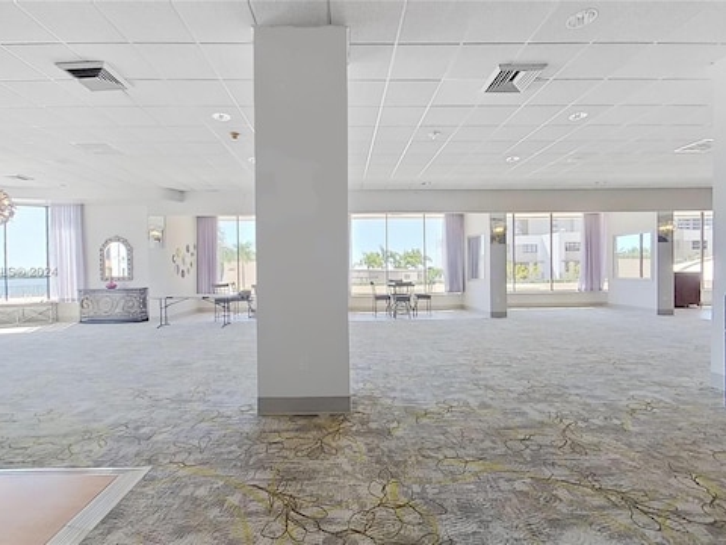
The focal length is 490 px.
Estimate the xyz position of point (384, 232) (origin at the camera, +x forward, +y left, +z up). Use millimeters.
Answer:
(14911, -651, 1223)

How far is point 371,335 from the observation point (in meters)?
8.99

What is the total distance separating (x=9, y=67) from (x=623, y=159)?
932cm

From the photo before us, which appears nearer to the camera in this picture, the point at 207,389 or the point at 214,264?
the point at 207,389

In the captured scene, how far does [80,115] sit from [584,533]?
6.66 meters

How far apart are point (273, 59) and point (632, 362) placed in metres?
5.56

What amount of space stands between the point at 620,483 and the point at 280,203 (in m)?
3.03

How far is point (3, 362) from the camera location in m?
6.59

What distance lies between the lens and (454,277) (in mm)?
14626

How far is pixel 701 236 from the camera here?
14.7 m

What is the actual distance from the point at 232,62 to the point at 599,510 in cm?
450

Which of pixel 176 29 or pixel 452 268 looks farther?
pixel 452 268

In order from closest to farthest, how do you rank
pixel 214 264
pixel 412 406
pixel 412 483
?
pixel 412 483, pixel 412 406, pixel 214 264

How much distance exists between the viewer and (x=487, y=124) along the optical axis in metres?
6.73

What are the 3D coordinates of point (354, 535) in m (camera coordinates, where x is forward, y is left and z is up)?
(2.26, 0.04, -1.22)

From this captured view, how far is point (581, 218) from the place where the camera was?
15.1 meters

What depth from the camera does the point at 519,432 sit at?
3.67 metres

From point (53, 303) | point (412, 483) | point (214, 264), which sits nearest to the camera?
point (412, 483)

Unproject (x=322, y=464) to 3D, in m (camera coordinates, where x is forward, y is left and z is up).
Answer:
(3.05, 0.25, -1.20)

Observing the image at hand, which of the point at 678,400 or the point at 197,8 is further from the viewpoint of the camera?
the point at 678,400

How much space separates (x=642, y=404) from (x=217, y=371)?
4.50 meters

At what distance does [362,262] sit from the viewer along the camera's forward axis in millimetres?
14858

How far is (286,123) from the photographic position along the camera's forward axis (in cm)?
403
